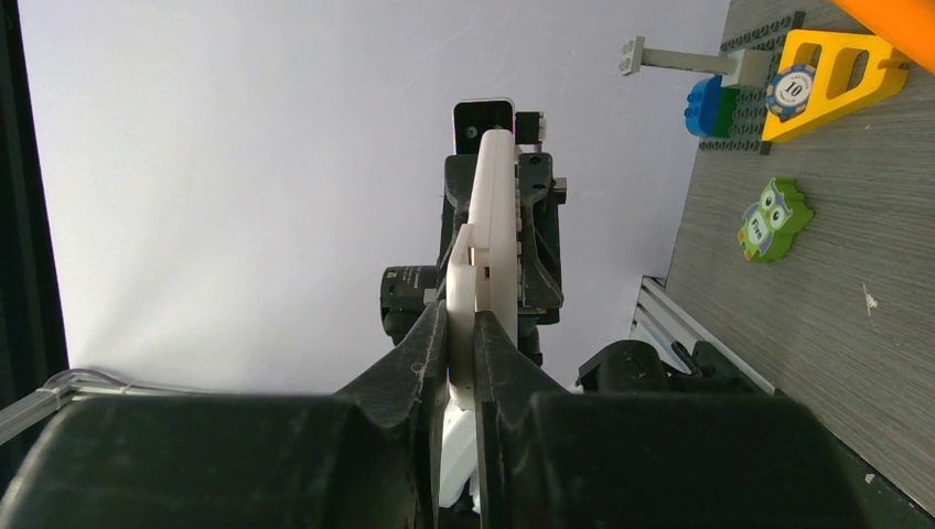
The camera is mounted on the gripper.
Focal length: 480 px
(1) How long is the green owl near <777, 217>? Report lengths in inches.
Solution: Best guess, 3 inches.
(2) What is the distance between the camera and the green owl near <777, 217>? Report lengths in inches.
Solution: 16 inches, roughly.
